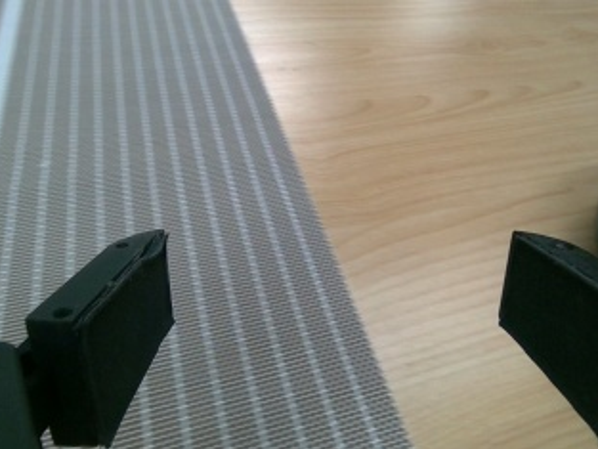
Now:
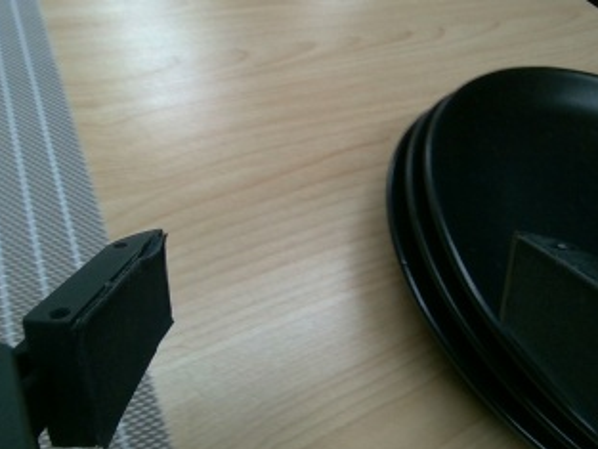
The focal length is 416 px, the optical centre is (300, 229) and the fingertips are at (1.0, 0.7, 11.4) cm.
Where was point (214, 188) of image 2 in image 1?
[419, 225]
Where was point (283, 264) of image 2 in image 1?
[489, 302]
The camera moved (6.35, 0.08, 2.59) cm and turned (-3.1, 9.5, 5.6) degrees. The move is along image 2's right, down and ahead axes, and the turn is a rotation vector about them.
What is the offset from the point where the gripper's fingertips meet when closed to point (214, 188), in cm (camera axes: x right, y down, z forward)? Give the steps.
Match in image 1: (419, 225)
Lens distortion: small
Corrected for the turn = (419, 225) rotated by (3.1, -9.5, -5.6) degrees = (345, 195)
Shift in x = 345 - 214 = 131 px
Pixels from centre = 345 - 300 = 45 px
Depth = (focal length * move right - pixels from centre * move ahead) / shift = (416 * 6.35 - 45 * 2.59) / 131 = (2641.6 - 116.55) / 131 = 2525.05 / 131 = 19.3 cm
Right of the camera = (x - centre x) * depth / focal length = (214 - 300) * 19.3 / 416 = -4.0 cm
Down from the camera = (y - centre y) * depth / focal length = (188 - 229) * 19.3 / 416 = -1.9 cm
Offset = (right, down, depth) - fingertips = (-4.0, -1.9, 19.3) - (1.0, 0.7, 11.4) = (-5.0, -2.6, 7.9) cm
Between the fingers? no
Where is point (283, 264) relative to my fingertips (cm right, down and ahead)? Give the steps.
Match in image 1: (489, 302)
Lens distortion: small
Corrected for the turn = (489, 302) rotated by (3.1, -9.5, -5.6) degrees = (415, 261)
Shift in x = 415 - 283 = 132 px
Pixels from centre = 415 - 300 = 115 px
Depth = (focal length * move right - pixels from centre * move ahead) / shift = (416 * 6.35 - 115 * 2.59) / 132 = (2641.6 - 297.85) / 132 = 2343.75 / 132 = 17.8 cm
Right of the camera = (x - centre x) * depth / focal length = (283 - 300) * 17.8 / 416 = -0.7 cm
Down from the camera = (y - centre y) * depth / focal length = (264 - 229) * 17.8 / 416 = 1.5 cm
Offset = (right, down, depth) - fingertips = (-0.7, 1.5, 17.8) - (1.0, 0.7, 11.4) = (-1.7, 0.8, 6.4) cm
Between the fingers? no
